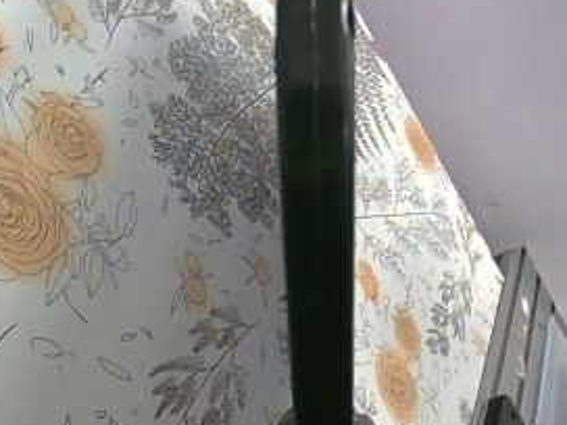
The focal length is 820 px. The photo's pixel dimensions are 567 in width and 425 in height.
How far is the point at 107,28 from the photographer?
32.0 cm

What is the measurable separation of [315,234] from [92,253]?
20.6 cm

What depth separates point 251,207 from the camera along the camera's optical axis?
349 millimetres

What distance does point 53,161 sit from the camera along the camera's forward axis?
265 millimetres

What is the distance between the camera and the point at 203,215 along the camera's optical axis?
319mm

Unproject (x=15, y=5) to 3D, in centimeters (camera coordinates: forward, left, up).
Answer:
(28.3, 8.6, 6.6)

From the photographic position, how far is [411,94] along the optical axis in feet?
2.011

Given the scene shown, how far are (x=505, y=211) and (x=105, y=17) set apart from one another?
410mm

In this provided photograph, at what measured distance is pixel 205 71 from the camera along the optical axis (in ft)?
1.200

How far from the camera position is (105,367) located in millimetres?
244

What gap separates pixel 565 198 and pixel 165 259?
0.425 m

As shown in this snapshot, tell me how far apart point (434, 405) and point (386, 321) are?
5.4 centimetres

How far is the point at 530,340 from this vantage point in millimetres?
593

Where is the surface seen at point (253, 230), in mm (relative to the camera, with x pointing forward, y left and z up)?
(343, 12, -8)

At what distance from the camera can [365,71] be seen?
53.1 cm

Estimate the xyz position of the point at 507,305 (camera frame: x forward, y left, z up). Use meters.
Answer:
(0.586, -0.164, -0.068)

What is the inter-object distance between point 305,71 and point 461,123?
1.887 ft

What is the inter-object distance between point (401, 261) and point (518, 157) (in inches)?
8.22
